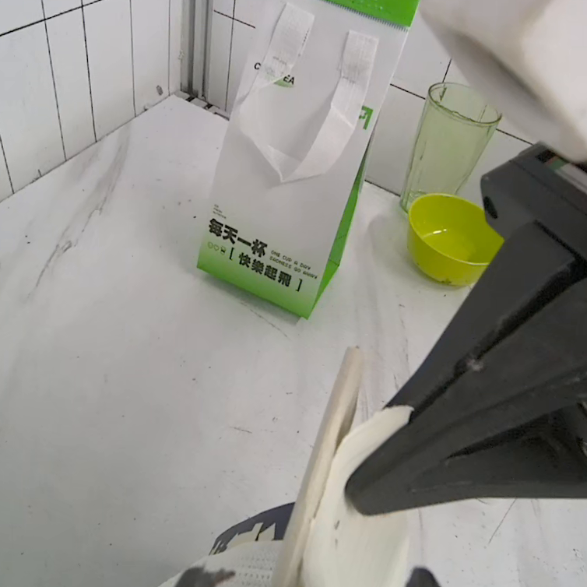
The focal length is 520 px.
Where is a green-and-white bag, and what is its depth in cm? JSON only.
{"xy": [342, 6], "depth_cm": 39.8}
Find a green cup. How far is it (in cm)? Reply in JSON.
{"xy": [461, 120], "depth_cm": 53.9}
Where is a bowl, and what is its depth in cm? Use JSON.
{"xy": [455, 237], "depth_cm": 61.0}
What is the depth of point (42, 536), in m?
0.332
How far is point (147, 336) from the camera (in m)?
0.449
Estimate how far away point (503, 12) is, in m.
0.073
